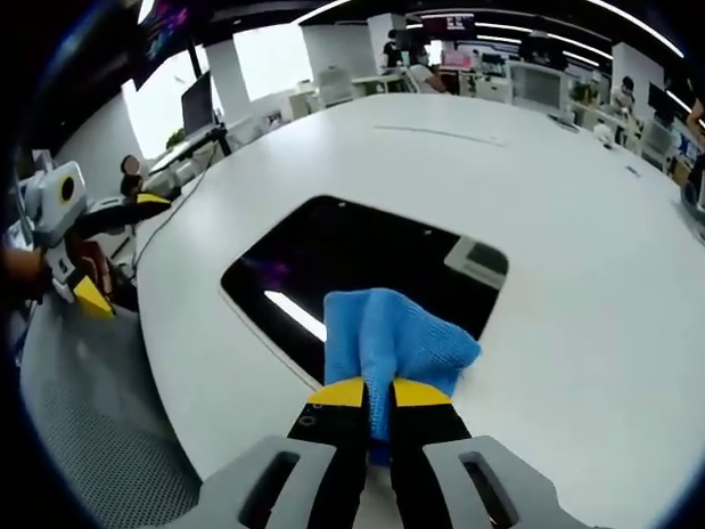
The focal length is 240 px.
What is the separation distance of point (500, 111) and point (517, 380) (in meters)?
0.808

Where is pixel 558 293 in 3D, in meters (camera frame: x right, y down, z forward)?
(0.160, 0.021, 0.136)

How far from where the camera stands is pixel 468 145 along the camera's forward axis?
34.4cm

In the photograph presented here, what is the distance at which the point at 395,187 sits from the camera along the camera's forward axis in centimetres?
27.6

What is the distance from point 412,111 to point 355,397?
72.5 cm

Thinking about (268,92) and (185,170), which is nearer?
(185,170)

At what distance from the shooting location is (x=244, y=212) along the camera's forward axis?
0.323m

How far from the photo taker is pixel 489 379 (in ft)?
0.375

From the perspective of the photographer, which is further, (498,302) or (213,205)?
(213,205)

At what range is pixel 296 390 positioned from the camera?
0.448 ft

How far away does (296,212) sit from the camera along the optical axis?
27.2 centimetres

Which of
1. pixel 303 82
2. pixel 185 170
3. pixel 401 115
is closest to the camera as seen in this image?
pixel 401 115

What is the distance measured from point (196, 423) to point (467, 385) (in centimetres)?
19.5

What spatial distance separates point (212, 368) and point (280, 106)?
5420 millimetres

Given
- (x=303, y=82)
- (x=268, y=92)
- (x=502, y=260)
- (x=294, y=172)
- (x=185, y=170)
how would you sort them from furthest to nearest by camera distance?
(x=268, y=92) → (x=303, y=82) → (x=185, y=170) → (x=294, y=172) → (x=502, y=260)

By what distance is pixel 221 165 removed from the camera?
1.987ft

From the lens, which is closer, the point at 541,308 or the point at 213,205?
the point at 541,308

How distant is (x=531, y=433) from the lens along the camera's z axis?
8.2 centimetres

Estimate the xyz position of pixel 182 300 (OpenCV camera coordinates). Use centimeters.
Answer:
(-19.5, 3.9, 22.3)

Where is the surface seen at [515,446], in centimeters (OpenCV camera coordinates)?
(8.8, 10.1, 8.1)

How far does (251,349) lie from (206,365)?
4.8cm

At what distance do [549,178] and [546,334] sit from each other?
26.1 cm

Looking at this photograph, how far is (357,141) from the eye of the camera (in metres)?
0.433
